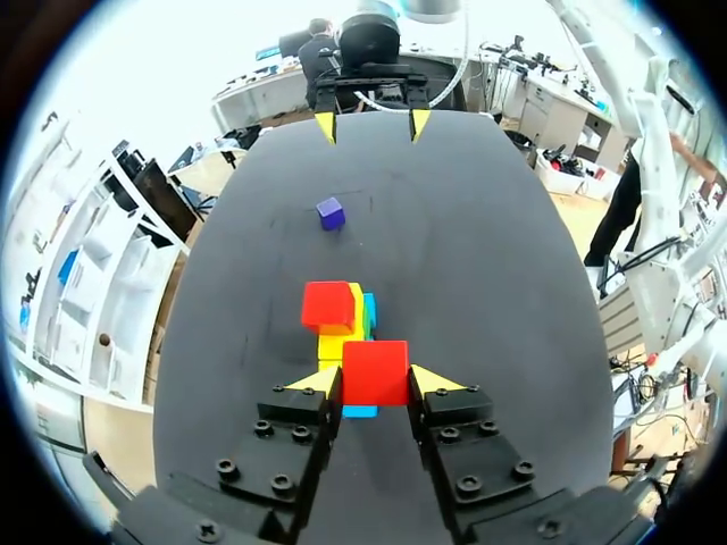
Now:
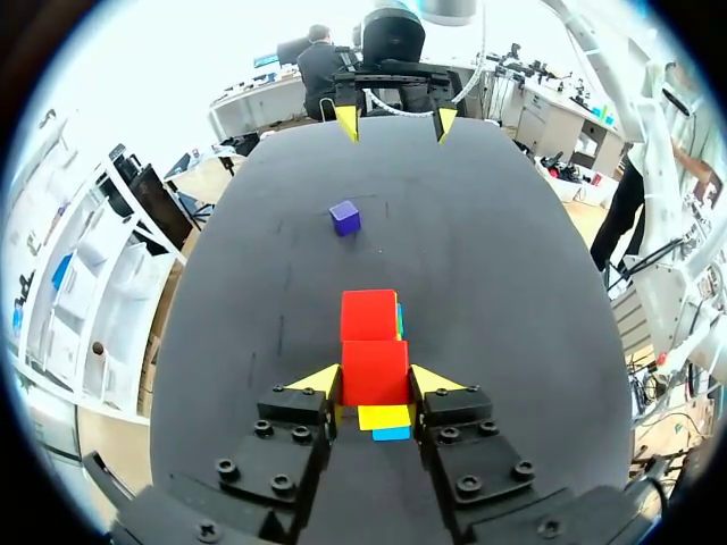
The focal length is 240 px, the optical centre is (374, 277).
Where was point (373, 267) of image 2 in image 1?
[354, 259]
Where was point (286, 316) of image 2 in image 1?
[275, 303]
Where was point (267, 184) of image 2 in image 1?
[263, 181]
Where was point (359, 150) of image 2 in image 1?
[346, 147]
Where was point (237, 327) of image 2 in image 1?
[233, 314]
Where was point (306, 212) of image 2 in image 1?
[297, 208]
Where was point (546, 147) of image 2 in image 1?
[549, 139]
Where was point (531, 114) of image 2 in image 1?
[533, 106]
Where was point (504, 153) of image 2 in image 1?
[495, 147]
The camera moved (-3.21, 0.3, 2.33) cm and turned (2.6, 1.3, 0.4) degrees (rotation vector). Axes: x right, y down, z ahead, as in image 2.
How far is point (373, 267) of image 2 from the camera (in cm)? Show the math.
Same point in image 1: (354, 259)
Lens distortion: small
Without the rotation = (354, 259) rotated by (-2.6, -1.3, -0.4) degrees = (348, 270)
Disparity in x = 348 - 373 = -25 px
Pixels from centre = 348 - 374 = -26 px
Depth = (focal length × move right - pixels from centre × move ahead) / disparity = (240 × (-3.21) - (-26) × 2.33) / (-25) = (-770.4 - (-60.58)) / (-25) = -709.82 / (-25) = 28.4 cm
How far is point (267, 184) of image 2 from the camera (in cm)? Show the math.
Same point in image 1: (263, 181)
Lens distortion: too large to triangulate
Depth ≈ 41.0 cm
